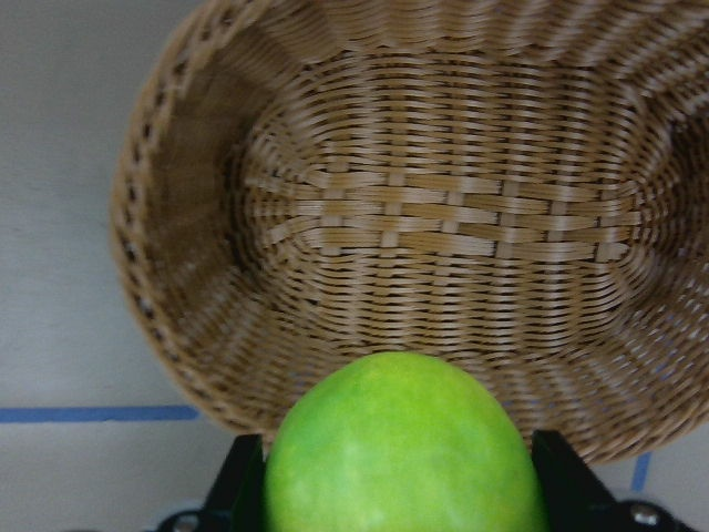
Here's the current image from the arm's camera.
**Find the distance between the point at (301, 144) and the point at (176, 206).
1. 7.0 centimeters
2. 11.3 centimeters
3. 4.3 centimeters**
1

**Is the point at (623, 405) at less than 40 centimeters from the camera?
1. No
2. Yes**
2

**distance camera the point at (230, 366)
1. 46.2 centimeters
2. 26.1 centimeters
3. 14.7 centimeters
4. 81.8 centimeters**
2

